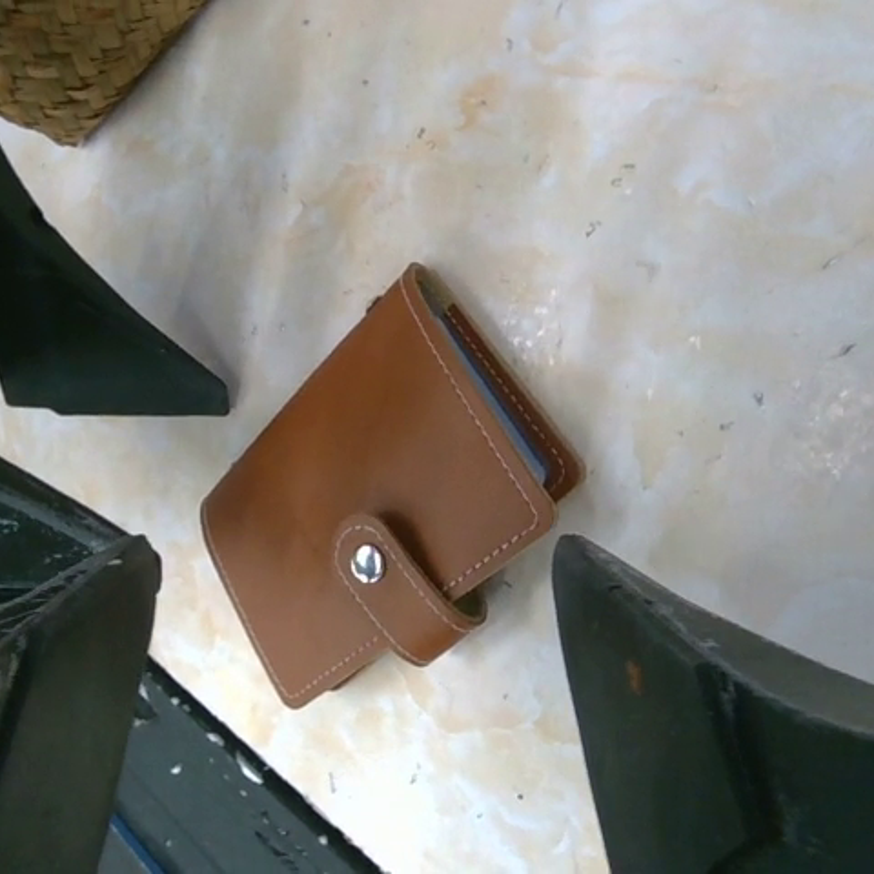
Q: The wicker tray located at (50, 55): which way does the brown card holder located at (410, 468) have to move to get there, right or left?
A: left
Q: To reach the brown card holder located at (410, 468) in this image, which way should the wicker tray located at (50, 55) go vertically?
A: down
